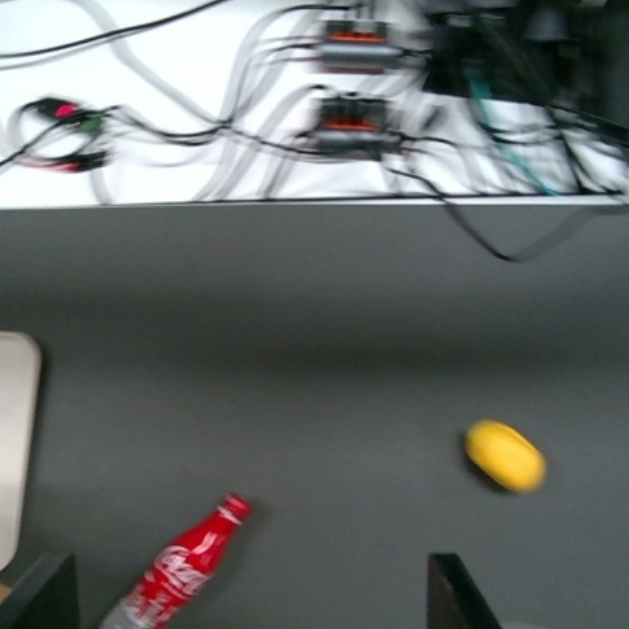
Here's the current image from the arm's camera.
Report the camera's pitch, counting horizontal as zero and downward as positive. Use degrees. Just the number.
76
